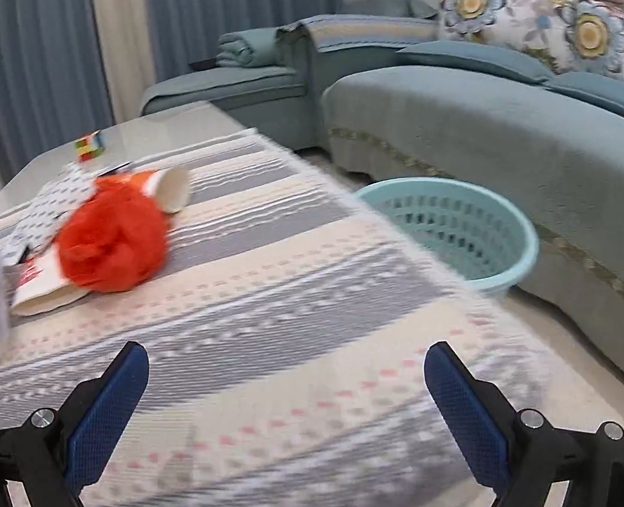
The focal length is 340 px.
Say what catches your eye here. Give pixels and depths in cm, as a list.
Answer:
- basket [451,232]: 53.8 cm

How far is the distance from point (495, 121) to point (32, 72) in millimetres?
2568

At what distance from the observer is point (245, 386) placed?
0.557ft

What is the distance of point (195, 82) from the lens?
1.376m

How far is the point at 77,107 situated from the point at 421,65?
2123 mm

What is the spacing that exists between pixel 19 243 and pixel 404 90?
95.2 cm

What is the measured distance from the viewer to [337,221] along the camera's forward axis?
0.303 metres

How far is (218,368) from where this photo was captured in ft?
0.591

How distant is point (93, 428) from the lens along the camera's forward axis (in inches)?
2.46

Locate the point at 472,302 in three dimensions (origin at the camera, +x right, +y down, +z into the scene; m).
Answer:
(0.105, 0.032, 0.204)

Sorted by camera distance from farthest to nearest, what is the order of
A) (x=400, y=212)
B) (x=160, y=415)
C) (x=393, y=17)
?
1. (x=393, y=17)
2. (x=400, y=212)
3. (x=160, y=415)

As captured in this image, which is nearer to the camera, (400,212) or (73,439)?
(73,439)

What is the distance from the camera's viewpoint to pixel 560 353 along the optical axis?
22.24 inches

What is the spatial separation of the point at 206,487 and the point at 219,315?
0.115m

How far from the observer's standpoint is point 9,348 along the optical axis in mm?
188

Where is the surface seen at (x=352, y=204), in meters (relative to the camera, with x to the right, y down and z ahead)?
(0.039, -0.047, 0.325)

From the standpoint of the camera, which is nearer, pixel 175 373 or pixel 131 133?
pixel 175 373

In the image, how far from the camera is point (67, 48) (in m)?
1.504
